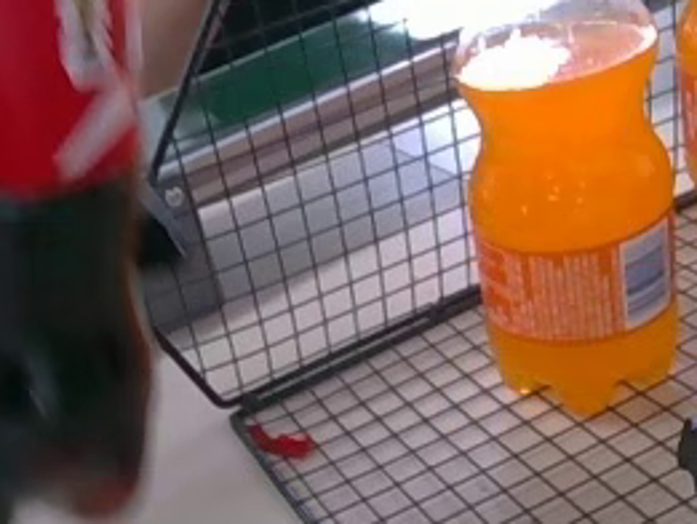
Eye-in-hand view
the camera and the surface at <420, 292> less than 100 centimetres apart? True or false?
True.
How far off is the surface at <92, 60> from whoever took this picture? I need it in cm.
14.2
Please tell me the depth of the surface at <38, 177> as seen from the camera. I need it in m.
0.145
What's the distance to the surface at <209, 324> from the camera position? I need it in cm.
47.5
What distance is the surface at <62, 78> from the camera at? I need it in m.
0.145
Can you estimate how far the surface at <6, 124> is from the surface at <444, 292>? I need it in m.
0.323
